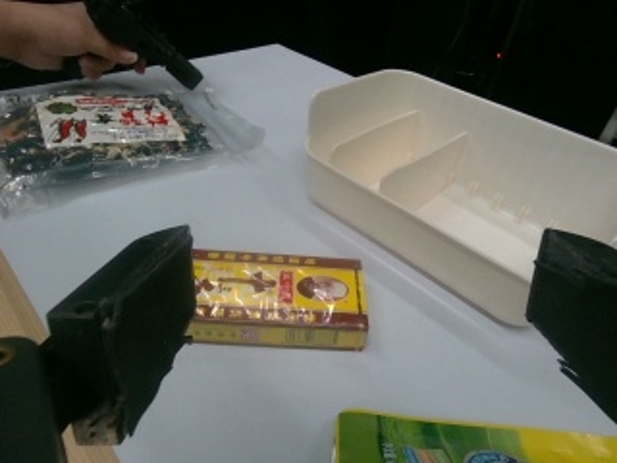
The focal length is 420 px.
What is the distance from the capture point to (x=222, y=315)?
24.5cm

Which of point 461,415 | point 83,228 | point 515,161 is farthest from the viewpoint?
point 515,161

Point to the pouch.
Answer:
[488, 444]

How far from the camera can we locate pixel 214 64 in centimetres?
62.4

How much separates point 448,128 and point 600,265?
13.41 inches

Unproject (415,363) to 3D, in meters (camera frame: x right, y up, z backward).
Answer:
(0.066, -0.082, -0.256)

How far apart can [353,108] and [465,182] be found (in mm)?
126

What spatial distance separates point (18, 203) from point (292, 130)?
0.276 m

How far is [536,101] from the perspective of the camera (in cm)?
201.4

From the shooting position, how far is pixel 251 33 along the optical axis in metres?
1.452

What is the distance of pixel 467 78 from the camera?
1720 mm

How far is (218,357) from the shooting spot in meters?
0.250

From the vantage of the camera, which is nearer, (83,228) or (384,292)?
(384,292)

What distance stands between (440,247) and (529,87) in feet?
6.924

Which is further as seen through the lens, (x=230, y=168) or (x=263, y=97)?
(x=263, y=97)

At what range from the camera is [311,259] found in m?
0.287

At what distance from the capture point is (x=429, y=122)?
1.309 feet

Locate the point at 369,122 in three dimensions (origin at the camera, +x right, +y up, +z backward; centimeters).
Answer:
(5.9, 10.5, -40.2)
